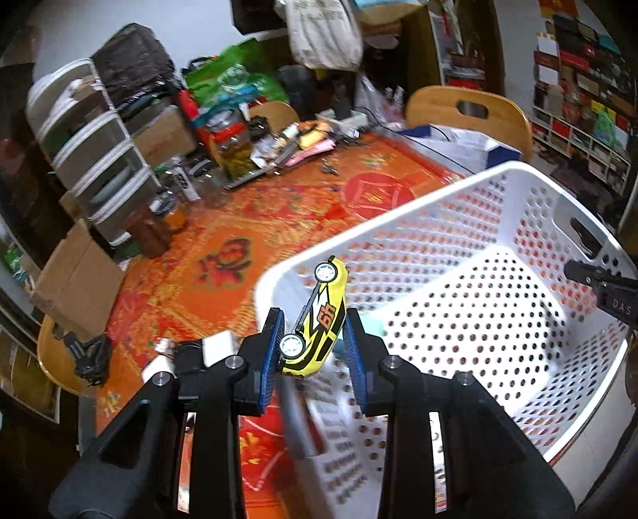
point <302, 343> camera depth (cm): 9.2
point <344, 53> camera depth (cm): 59.7
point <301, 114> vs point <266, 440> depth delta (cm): 81.9
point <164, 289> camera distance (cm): 42.8
